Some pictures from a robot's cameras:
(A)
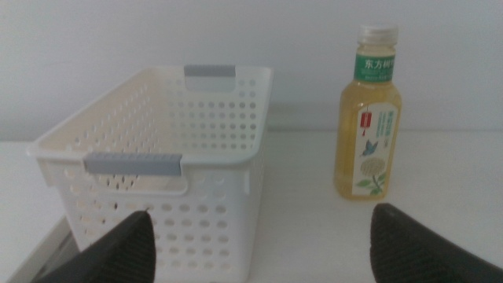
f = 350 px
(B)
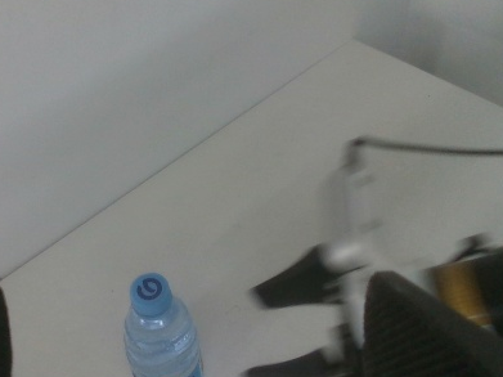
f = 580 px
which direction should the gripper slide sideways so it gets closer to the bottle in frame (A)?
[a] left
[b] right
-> [b]
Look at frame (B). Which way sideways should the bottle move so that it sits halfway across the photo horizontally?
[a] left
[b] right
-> [b]
